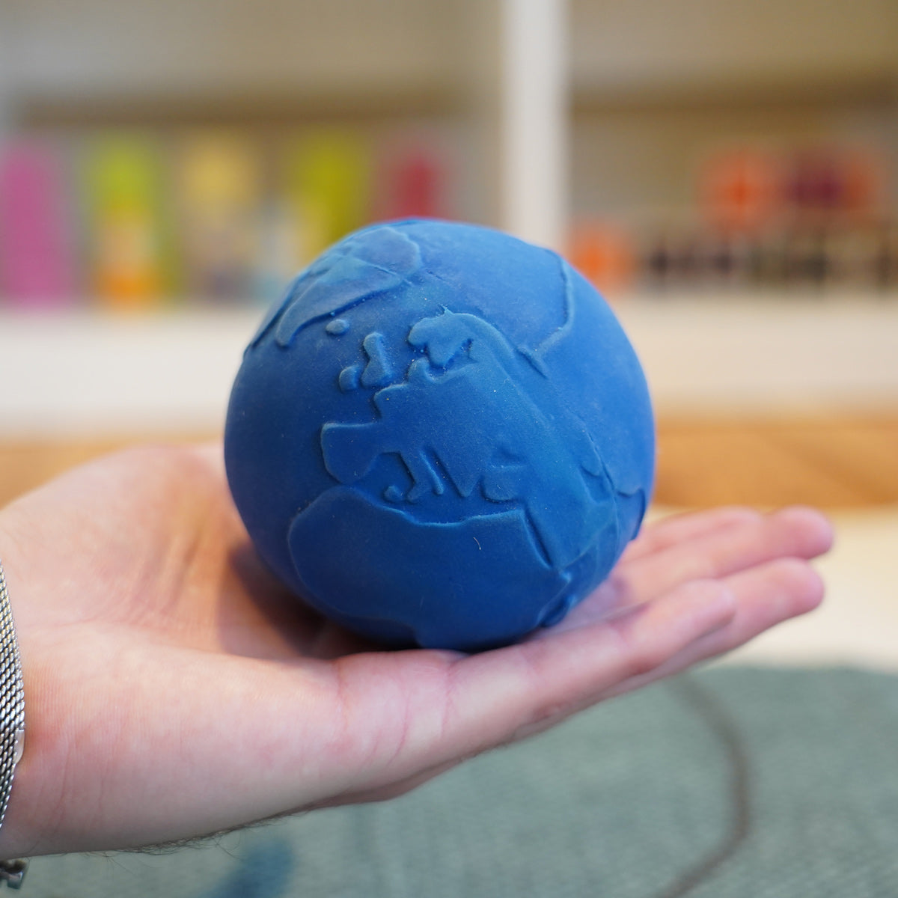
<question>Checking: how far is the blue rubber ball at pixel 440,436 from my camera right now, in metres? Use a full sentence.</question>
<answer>The camera is separated from the blue rubber ball at pixel 440,436 by 0.348 m.</answer>
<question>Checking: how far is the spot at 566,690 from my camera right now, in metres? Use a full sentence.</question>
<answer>The camera is separated from the spot at 566,690 by 0.349 m.</answer>
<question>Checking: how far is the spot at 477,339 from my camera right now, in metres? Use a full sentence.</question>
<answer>The camera is separated from the spot at 477,339 by 0.352 m.</answer>
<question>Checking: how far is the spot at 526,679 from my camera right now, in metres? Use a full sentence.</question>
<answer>The camera is separated from the spot at 526,679 by 0.348 m.</answer>
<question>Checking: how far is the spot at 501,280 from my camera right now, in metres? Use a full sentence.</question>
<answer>The camera is separated from the spot at 501,280 by 0.363 m.</answer>
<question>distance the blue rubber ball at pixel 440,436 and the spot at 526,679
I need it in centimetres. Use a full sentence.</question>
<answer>The spot at 526,679 lies at a distance from the blue rubber ball at pixel 440,436 of about 5.4 cm.</answer>
